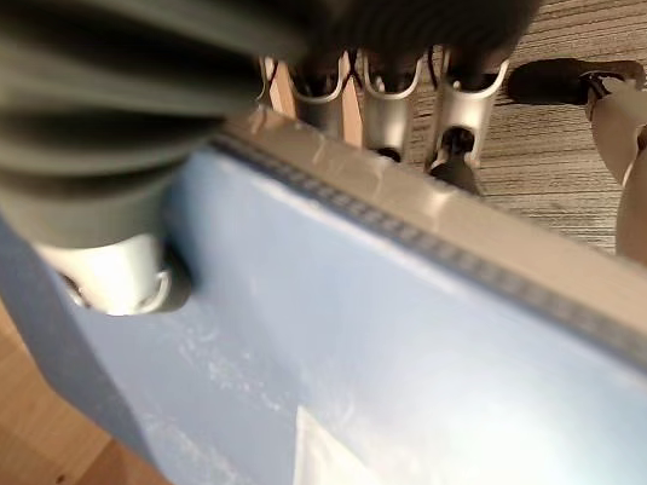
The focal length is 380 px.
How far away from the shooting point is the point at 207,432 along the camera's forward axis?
0.14 meters

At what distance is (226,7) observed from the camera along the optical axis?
0.05m

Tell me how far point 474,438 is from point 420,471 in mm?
22

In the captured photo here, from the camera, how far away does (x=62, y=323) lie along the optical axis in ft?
0.52

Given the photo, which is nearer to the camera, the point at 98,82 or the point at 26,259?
the point at 98,82

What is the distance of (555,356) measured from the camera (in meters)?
0.06

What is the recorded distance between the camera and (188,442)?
0.16 meters

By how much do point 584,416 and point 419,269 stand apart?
3.8 centimetres

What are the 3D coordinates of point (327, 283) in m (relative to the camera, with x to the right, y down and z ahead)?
(0.001, 0.009, 0.079)

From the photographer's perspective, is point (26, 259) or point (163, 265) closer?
point (163, 265)

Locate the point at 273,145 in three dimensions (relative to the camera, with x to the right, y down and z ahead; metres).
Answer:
(-0.010, -0.020, 0.081)

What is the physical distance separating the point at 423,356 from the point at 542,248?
0.03m

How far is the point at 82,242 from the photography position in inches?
2.97

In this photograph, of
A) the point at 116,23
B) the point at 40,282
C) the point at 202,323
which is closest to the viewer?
the point at 116,23

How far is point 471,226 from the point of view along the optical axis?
72 mm

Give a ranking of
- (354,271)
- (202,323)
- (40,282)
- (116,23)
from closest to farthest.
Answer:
(116,23)
(354,271)
(202,323)
(40,282)

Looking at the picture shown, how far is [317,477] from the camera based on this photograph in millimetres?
120

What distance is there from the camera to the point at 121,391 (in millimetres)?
163

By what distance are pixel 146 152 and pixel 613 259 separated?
0.08m

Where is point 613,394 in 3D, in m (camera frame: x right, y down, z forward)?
(0.047, 0.025, 0.062)

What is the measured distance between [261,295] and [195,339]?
0.121 feet

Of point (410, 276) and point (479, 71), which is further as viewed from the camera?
point (479, 71)

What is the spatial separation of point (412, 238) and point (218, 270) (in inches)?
1.93
